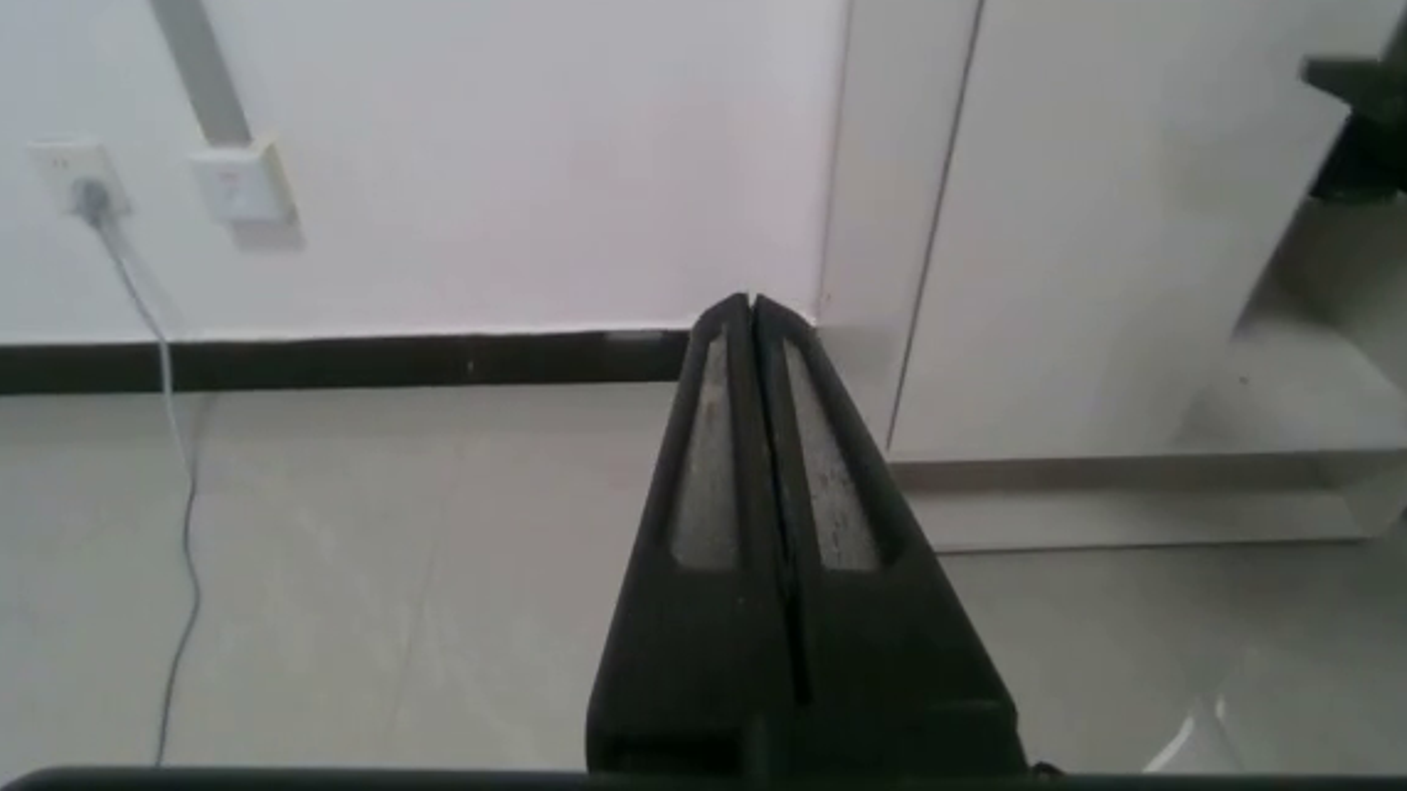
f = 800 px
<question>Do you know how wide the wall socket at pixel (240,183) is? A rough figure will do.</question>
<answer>67 millimeters</answer>
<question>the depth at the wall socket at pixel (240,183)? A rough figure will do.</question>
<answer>651 millimeters</answer>
